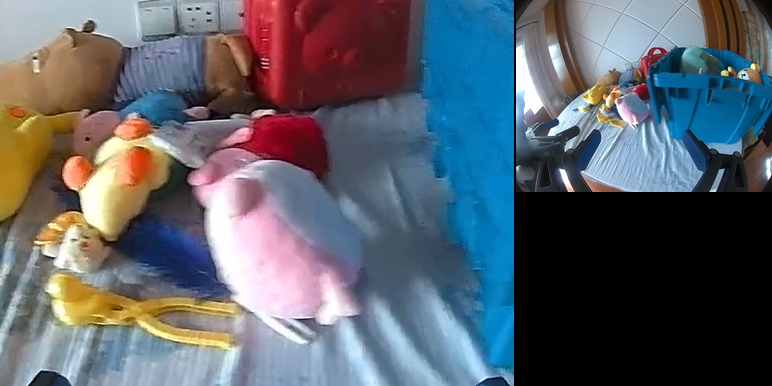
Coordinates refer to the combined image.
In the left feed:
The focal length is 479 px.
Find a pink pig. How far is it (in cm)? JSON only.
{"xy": [276, 244], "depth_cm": 39.3}
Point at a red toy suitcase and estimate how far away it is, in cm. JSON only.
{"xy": [328, 34], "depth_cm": 71.9}
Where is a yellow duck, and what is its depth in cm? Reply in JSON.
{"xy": [119, 181], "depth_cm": 51.7}
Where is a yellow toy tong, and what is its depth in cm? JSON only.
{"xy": [143, 314], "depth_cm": 46.2}
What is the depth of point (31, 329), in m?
0.457
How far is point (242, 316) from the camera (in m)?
0.476
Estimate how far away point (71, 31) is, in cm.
68.8
